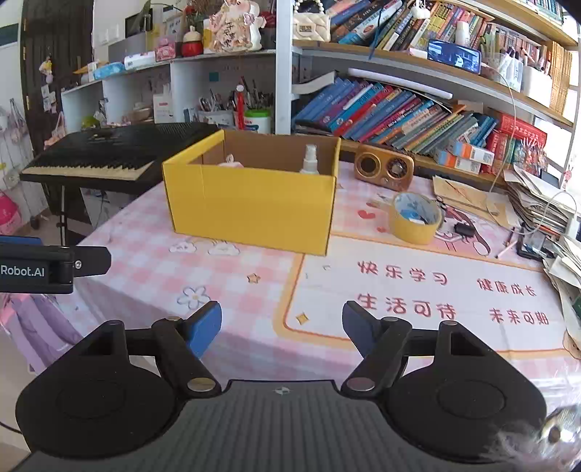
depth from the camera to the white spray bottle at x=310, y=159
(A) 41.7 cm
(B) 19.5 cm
A

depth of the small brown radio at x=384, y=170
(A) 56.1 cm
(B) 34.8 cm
A

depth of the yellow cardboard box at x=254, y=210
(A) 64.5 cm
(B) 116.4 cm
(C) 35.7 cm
C

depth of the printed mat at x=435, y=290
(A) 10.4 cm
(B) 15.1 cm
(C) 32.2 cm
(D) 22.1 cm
C

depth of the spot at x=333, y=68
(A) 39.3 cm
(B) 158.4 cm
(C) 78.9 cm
C

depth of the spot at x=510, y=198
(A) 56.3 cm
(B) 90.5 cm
A

